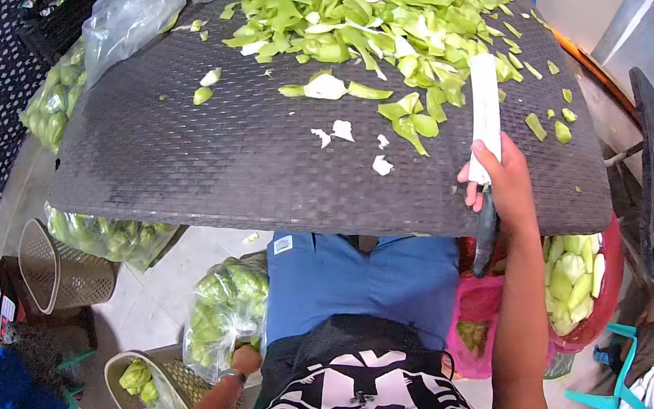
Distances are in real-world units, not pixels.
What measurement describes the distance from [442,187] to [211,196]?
31.1cm

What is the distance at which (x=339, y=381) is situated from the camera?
0.317 meters

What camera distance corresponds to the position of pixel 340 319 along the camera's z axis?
1.471 ft

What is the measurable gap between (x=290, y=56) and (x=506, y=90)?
14.92 inches

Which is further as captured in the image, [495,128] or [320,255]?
[320,255]

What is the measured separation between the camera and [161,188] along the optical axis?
361mm

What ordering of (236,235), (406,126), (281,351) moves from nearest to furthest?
(406,126) → (281,351) → (236,235)

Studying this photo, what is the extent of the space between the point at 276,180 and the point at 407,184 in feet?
0.565

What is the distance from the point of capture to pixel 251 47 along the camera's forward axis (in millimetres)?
416

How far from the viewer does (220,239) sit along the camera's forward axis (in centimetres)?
102.9

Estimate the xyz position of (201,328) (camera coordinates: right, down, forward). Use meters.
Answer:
(-0.295, 0.294, 0.561)

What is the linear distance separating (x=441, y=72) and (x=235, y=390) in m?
0.684

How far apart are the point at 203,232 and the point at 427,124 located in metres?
0.947

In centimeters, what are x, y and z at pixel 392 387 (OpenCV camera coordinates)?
(9.0, 24.4, 30.4)

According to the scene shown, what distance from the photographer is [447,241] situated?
1.807 feet

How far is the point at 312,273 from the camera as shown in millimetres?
512

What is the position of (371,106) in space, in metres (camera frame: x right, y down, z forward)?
(0.066, -0.142, 0.384)

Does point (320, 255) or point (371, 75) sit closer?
point (371, 75)

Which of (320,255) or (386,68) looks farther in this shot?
(320,255)

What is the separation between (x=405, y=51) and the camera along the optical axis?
386 millimetres

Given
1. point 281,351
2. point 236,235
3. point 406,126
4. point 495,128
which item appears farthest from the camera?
point 236,235

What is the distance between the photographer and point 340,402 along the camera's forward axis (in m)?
0.274

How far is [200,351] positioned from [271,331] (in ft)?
0.717
